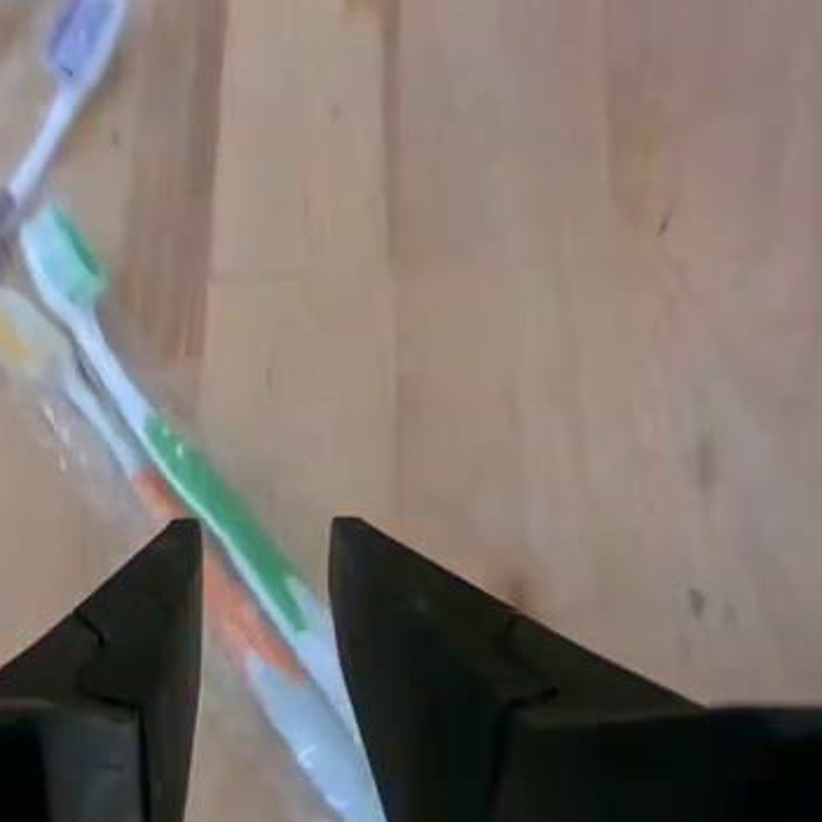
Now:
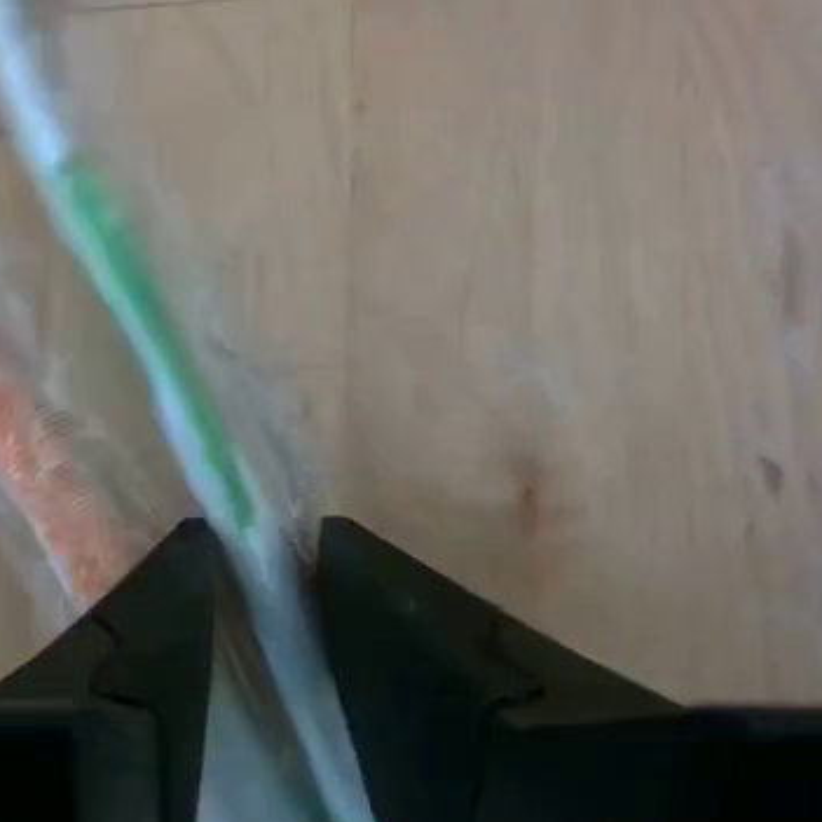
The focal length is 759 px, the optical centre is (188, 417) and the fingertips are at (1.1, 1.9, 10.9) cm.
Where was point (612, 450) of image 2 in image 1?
[578, 583]
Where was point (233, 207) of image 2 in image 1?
[318, 412]
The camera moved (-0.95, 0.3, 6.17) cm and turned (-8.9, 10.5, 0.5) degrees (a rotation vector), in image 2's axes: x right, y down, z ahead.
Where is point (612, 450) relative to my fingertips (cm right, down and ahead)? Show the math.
Same point in image 1: (578, 583)
Lens distortion: small
Corrected for the turn = (578, 583) rotated by (8.9, -10.5, -0.5) degrees = (410, 452)
Shift in x = 410 - 612 = -202 px
Pixels from centre = 410 - 188 = 222 px
Depth = (focal length * move right - pixels from centre * move ahead) / shift = (759 * (-0.95) - 222 * 6.17) / (-202) = (-721.05 - 1369.74) / (-202) = -2090.79 / (-202) = 10.4 cm
Right of the camera = (x - centre x) * depth / focal length = (612 - 188) * 10.4 / 759 = 5.8 cm
Down from the camera = (y - centre y) * depth / focal length = (450 - 417) * 10.4 / 759 = 0.5 cm
From the fingertips = (right, down, depth) - fingertips = (5.8, 0.5, 10.4) - (1.1, 1.9, 10.9) = (4.7, -1.4, -0.5) cm
Is that point where the fingertips would close? maybe
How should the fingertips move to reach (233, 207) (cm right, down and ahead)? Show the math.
Same point in image 1: (318, 412)
Lens distortion: small
Corrected for the turn = (318, 412) rotated by (8.9, -10.5, -0.5) degrees = (178, 293)
Shift in y = 293 - 207 = 86 px
Pixels from centre = 293 - 417 = -124 px
Depth = (focal length * move down - pixels from centre * move ahead) / shift = (759 * 0.3 - (-124) * 6.17) / 86 = (227.7 - (-765.08)) / 86 = 992.78 / 86 = 11.5 cm
Right of the camera = (x - centre x) * depth / focal length = (233 - 188) * 11.5 / 759 = 0.7 cm
Down from the camera = (y - centre y) * depth / focal length = (207 - 417) * 11.5 / 759 = -3.2 cm
From the fingertips = (right, down, depth) - fingertips = (0.7, -3.2, 11.5) - (1.1, 1.9, 10.9) = (-0.4, -5.1, 0.6) cm
Is that point where the fingertips would close? no
